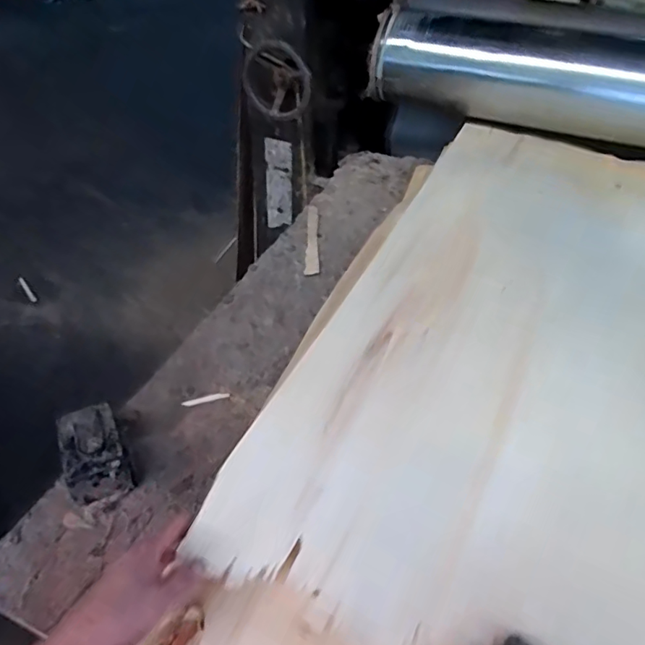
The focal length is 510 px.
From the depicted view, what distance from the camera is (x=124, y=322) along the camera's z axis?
2007 millimetres

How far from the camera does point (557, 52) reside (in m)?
1.128

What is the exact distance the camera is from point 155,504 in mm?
645

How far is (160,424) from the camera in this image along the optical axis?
0.732 m

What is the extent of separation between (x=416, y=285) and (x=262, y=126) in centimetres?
70.5

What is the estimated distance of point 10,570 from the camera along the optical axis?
1.906ft

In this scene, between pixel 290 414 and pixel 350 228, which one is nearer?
pixel 290 414

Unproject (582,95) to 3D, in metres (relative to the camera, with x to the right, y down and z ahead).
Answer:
(0.571, -0.498, 1.125)

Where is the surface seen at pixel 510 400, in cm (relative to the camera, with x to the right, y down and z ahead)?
(21.0, 8.7, 57.2)

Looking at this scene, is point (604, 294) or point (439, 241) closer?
point (604, 294)

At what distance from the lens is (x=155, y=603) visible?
38.0 centimetres

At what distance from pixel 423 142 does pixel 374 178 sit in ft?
1.115

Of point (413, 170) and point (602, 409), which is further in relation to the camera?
point (413, 170)

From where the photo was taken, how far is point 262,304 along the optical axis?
2.936 feet

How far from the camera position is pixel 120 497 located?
645 millimetres

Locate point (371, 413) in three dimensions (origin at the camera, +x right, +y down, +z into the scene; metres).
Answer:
(0.055, 0.103, 0.577)

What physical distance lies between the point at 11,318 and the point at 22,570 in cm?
164.9

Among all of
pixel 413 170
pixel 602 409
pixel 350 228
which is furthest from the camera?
pixel 413 170

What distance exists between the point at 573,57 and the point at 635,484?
97.4 centimetres

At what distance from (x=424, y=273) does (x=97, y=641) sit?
1.966 ft

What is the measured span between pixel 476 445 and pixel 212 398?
1.313ft

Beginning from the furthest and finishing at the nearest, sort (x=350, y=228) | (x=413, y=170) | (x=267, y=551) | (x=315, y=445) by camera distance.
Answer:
(x=413, y=170) → (x=350, y=228) → (x=315, y=445) → (x=267, y=551)

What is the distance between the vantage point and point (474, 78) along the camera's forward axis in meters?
1.168
